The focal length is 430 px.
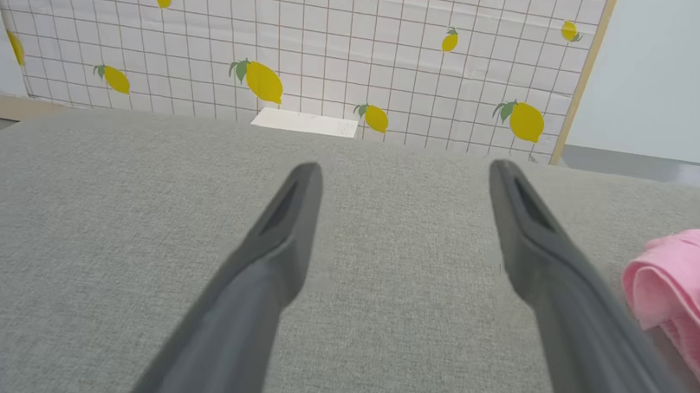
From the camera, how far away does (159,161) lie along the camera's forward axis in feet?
1.232

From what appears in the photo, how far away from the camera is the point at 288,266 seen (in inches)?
3.43

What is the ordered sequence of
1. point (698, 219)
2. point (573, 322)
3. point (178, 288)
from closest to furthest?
point (573, 322), point (178, 288), point (698, 219)

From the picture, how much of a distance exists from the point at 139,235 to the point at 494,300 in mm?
235

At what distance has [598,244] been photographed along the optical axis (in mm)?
315

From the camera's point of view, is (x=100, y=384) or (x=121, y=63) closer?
(x=100, y=384)

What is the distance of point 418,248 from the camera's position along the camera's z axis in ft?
0.977

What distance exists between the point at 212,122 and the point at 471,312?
0.326 metres

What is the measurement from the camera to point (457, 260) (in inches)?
11.42

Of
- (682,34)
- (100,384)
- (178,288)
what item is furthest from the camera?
(682,34)

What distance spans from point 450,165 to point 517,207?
336mm

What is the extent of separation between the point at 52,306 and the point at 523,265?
261 mm

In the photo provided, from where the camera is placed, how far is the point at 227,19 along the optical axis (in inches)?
33.85

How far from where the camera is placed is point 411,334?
0.243 meters

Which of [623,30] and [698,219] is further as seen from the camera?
[623,30]

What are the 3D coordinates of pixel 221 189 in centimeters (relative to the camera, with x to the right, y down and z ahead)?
(-10.0, -0.7, 34.2)

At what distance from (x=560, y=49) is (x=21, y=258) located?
87.9 cm

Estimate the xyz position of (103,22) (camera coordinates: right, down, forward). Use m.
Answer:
(-0.530, -0.376, 0.906)

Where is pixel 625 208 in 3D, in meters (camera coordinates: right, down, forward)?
(0.253, 0.011, 0.366)

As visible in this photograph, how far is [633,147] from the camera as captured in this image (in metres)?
1.039

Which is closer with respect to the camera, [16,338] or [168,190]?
[16,338]

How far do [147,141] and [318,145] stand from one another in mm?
158

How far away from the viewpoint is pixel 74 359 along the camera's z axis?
224mm
